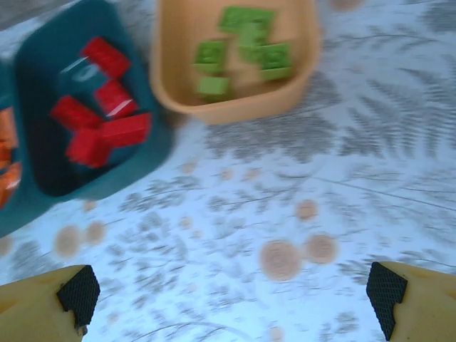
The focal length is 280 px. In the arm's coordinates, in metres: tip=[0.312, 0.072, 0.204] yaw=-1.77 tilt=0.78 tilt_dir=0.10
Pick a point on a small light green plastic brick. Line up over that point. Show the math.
Small light green plastic brick: at (209, 60)
Going straight down, the gripper lands at: (286, 261)
Offset right in the picture ~ -0.068 m
Offset up in the picture ~ 0.224 m
Picture right, in the arm's axes = (cos(yaw), sin(yaw)) = (cos(-1.77), sin(-1.77)) = (-0.198, -0.980)
Picture up, in the arm's axes = (-sin(yaw), cos(yaw)) = (0.980, -0.198)
Move = offset right * picture right + offset up * picture up = -0.068 * (-0.198, -0.980) + 0.224 * (0.980, -0.198) = (0.233, 0.022) m
Goal = tip + move = (0.312, 0.072) + (0.233, 0.022) = (0.545, 0.094) m
Distance to move = sqrt(0.233**2 + 0.022**2) = 0.234 m
Lined up to begin with (within 0.02 m)? 0.234 >= 0.02, so no
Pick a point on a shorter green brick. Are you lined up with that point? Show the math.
Shorter green brick: at (252, 37)
Going straight down, the gripper lands at: (286, 261)
Offset right in the picture ~ -0.015 m
Offset up in the picture ~ 0.235 m
Picture right, in the arm's axes = (cos(yaw), sin(yaw)) = (cos(-1.77), sin(-1.77)) = (-0.198, -0.980)
Picture up, in the arm's axes = (-sin(yaw), cos(yaw)) = (0.980, -0.198)
Move = offset right * picture right + offset up * picture up = -0.015 * (-0.198, -0.980) + 0.235 * (0.980, -0.198) = (0.233, -0.032) m
Goal = tip + move = (0.312, 0.072) + (0.233, -0.032) = (0.545, 0.040) m
Distance to move = sqrt(0.233**2 + (-0.032)**2) = 0.235 m
Lined up (within 0.02 m)? 0.235 >= 0.02, so no
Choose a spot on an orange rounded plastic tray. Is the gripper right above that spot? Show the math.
Orange rounded plastic tray: at (186, 23)
Going straight down, the gripper lands at: (286, 261)
Offset right in the picture ~ -0.103 m
Offset up in the picture ~ 0.297 m
Picture right, in the arm's axes = (cos(yaw), sin(yaw)) = (cos(-1.77), sin(-1.77)) = (-0.198, -0.980)
Picture up, in the arm's axes = (-sin(yaw), cos(yaw)) = (0.980, -0.198)
Move = offset right * picture right + offset up * picture up = -0.103 * (-0.198, -0.980) + 0.297 * (0.980, -0.198) = (0.311, 0.042) m
Goal = tip + move = (0.312, 0.072) + (0.311, 0.042) = (0.623, 0.114) m
Distance to move = sqrt(0.311**2 + 0.042**2) = 0.314 m
Lined up (within 0.02 m)? 0.314 >= 0.02, so no
